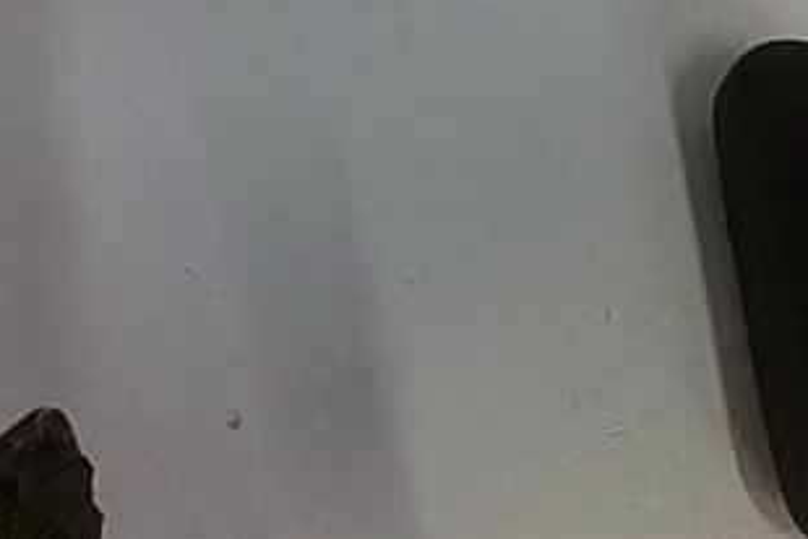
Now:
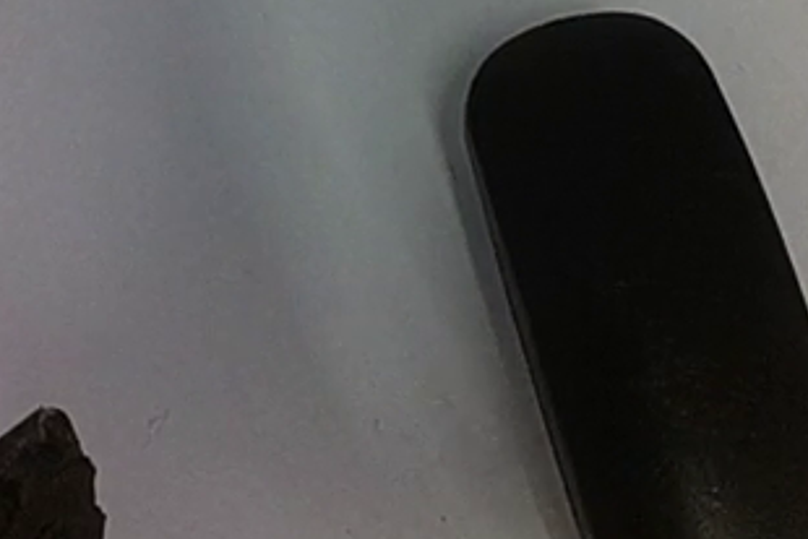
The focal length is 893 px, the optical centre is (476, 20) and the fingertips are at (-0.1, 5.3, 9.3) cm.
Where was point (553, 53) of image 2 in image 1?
[793, 61]
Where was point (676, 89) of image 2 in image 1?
out of view
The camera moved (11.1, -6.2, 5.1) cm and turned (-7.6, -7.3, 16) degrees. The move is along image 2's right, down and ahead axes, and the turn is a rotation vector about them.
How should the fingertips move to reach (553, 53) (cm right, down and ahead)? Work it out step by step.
Same point in image 1: (793, 61)
Lens distortion: small
With the camera's turn undone = (793, 61) rotated by (7.6, 7.3, -16) degrees = (912, -169)
Parallax in x = 912 - 553 = 359 px
Pixels from centre = 912 - 476 = 436 px
Depth = (focal length * move right - pixels from centre * move ahead) / parallax = (893 * 11.1 - 436 * 5.1) / 359 = (9912.3 - 2223.6) / 359 = 7688.7 / 359 = 21.4 cm
Right of the camera = (x - centre x) * depth / focal length = (553 - 476) * 21.4 / 893 = 1.8 cm
Down from the camera = (y - centre y) * depth / focal length = (53 - 20) * 21.4 / 893 = 0.8 cm
Offset = (right, down, depth) - fingertips = (1.8, 0.8, 21.4) - (-0.1, 5.3, 9.3) = (1.9, -4.5, 12.1) cm
Between the fingers? no
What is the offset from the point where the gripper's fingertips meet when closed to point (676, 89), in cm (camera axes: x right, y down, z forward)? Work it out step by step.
Same point in image 1: out of view, so can't triangulate
Depth by eye ≈ 20.1 cm
Right of the camera = (x - centre x) * depth / focal length = (676 - 476) * 20.1 / 893 = 4.5 cm
Down from the camera = (y - centre y) * depth / focal length = (89 - 20) * 20.1 / 893 = 1.6 cm
Offset = (right, down, depth) - fingertips = (4.5, 1.6, 20.1) - (-0.1, 5.3, 9.3) = (4.6, -3.7, 10.8) cm
Between the fingers? no
